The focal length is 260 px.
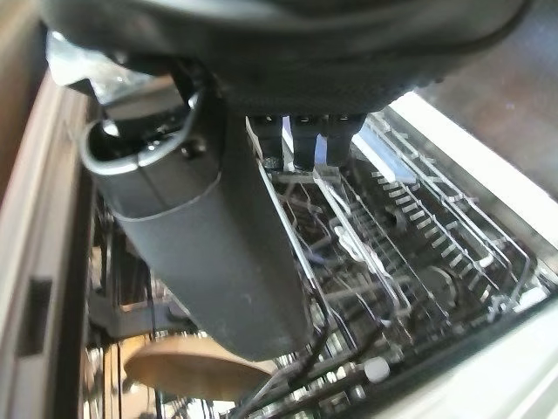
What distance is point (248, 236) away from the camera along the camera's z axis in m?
0.064

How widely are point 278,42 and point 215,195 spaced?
30mm

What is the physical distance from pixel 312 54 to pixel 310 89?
1.3cm

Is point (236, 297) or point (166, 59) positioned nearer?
point (166, 59)

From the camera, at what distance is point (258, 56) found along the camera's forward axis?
48 millimetres

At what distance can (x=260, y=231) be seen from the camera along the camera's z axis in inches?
2.64

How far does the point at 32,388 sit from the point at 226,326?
0.487 ft

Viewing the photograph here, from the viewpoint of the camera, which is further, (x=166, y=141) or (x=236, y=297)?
(x=236, y=297)

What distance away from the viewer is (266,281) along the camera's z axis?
0.073 metres

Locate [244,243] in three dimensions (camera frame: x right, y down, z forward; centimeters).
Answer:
(-0.8, 0.6, 6.4)

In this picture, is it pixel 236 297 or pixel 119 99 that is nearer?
pixel 119 99

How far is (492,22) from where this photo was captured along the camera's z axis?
4.5 cm

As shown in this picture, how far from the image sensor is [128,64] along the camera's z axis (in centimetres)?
4.7

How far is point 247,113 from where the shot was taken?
7.4cm

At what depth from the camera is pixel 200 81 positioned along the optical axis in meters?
0.052

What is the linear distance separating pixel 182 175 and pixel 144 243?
20 millimetres

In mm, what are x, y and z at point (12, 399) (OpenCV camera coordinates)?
(-140, 96, 135)
